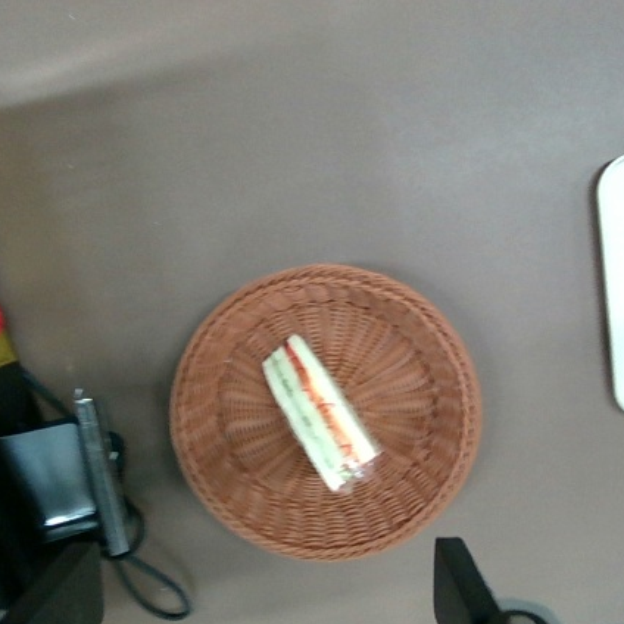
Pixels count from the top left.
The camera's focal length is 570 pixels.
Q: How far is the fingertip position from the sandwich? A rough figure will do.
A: 0.33 meters.
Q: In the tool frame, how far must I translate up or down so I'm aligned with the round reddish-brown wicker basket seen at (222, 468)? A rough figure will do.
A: Down by 0.13 meters.
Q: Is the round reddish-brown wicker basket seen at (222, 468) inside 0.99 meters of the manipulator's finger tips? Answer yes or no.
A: Yes.
